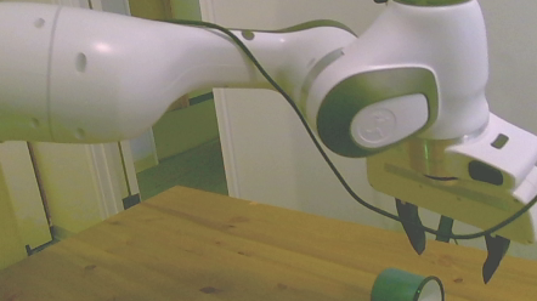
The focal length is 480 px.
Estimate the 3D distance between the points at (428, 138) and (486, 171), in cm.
5.7
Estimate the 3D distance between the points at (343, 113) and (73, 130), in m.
0.209
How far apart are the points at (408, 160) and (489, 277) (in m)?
0.180
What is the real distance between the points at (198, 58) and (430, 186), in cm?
28.0
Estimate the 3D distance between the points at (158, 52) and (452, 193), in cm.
33.1
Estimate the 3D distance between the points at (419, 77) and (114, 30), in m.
0.242
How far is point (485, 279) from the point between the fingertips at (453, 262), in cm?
4.5
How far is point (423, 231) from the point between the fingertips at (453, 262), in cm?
4.9
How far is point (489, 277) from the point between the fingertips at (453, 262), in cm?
5.1
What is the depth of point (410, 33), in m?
0.391
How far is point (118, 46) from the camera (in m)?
0.343
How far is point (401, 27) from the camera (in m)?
0.392
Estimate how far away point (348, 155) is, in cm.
42.5
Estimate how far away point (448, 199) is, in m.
0.504
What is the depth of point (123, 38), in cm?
34.8
